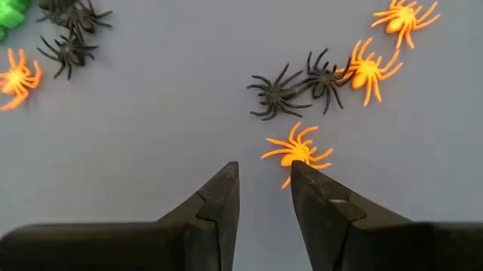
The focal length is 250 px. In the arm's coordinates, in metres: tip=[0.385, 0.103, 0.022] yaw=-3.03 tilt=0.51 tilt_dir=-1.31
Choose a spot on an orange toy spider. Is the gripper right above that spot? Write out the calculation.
Orange toy spider: at (403, 23)
Spot straight below the gripper: (263, 174)
Gap right in the picture ≈ 0.079 m
Gap up in the picture ≈ 0.082 m
Picture right, in the arm's axes = (cos(yaw), sin(yaw)) = (cos(-3.03), sin(-3.03)) = (-0.994, -0.111)
Picture up, in the arm's axes = (-sin(yaw), cos(yaw)) = (0.111, -0.994)
Move = gap right * picture right + gap up * picture up = 0.079 * (-0.994, -0.111) + 0.082 * (0.111, -0.994) = (-0.069, -0.090) m
Target = tip + move = (0.385, 0.103) + (-0.069, -0.090) = (0.316, 0.013) m
Length of the move = sqrt((-0.069)^2 + (-0.090)^2) = 0.113 m
Lined up (within 0.02 m)? 0.113 >= 0.02, so no
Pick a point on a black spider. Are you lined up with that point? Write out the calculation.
Black spider: at (277, 94)
Spot straight below the gripper: (263, 174)
Gap right in the picture ≈ 0.009 m
Gap up in the picture ≈ 0.043 m
Picture right, in the arm's axes = (cos(yaw), sin(yaw)) = (cos(-3.03), sin(-3.03)) = (-0.994, -0.111)
Picture up, in the arm's axes = (-sin(yaw), cos(yaw)) = (0.111, -0.994)
Move = gap right * picture right + gap up * picture up = 0.009 * (-0.994, -0.111) + 0.043 * (0.111, -0.994) = (-0.004, -0.044) m
Target = tip + move = (0.385, 0.103) + (-0.004, -0.044) = (0.381, 0.059) m
Length of the move = sqrt((-0.004)^2 + (-0.044)^2) = 0.044 m
Lined up (within 0.02 m)? 0.044 >= 0.02, so no
